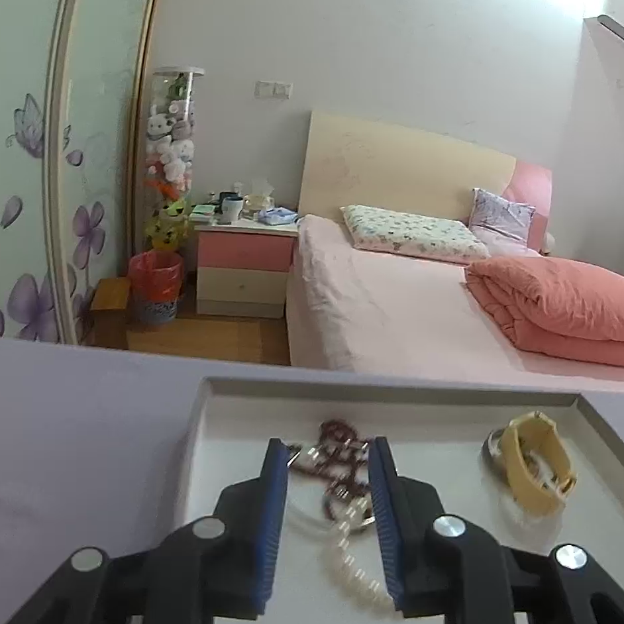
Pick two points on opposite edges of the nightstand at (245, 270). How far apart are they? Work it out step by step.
Real size ≈ 46.8 cm
Edges: (244, 317), (248, 219)
Size in pixels = √((248 − 244)² + (317 − 219)²) = 98 px
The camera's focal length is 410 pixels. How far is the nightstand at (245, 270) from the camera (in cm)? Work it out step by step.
Depth = focal length × real size ÷ size in pixels = 410 × 46.8 ÷ 98 = 195.8 cm
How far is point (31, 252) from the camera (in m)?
1.00
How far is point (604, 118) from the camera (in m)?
1.91
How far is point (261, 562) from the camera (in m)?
0.07
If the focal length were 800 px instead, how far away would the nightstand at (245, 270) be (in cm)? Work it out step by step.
Depth = focal length × real size ÷ size in pixels = 800 × 46.8 ÷ 98 = 382.0 cm
